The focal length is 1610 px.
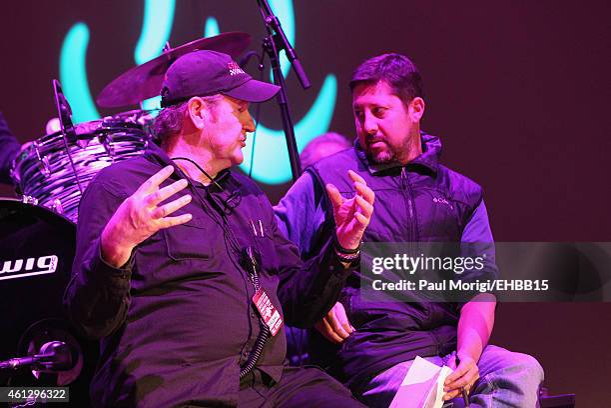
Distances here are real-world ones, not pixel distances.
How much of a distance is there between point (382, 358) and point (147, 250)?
1.31m

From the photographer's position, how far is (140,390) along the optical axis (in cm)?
414

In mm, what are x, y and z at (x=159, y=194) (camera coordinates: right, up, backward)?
(-345, 22, -3789)

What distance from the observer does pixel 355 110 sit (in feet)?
20.6

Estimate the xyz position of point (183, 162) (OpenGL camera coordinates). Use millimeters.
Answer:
(-389, 132, -5105)

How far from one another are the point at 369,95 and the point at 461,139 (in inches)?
120

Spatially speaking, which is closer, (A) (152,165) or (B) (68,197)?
(A) (152,165)

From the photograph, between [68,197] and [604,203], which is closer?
[68,197]

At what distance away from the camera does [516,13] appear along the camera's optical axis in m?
9.29

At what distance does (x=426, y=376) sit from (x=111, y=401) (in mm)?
1023

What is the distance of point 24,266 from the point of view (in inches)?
202

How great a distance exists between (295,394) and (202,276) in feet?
1.68

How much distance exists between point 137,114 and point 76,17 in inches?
67.1

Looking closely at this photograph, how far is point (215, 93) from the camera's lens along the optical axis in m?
5.11

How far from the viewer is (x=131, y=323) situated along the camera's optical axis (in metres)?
4.33

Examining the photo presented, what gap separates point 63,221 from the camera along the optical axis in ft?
16.9

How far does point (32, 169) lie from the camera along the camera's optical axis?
618 cm

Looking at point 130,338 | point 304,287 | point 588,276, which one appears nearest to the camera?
point 130,338

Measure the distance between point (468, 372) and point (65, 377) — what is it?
4.32 ft

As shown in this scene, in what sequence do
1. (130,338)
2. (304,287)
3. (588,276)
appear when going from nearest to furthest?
(130,338) → (304,287) → (588,276)

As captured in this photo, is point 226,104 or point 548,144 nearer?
point 226,104

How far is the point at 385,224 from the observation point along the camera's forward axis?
592cm

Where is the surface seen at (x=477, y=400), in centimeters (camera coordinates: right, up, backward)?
(58, -66, -541)
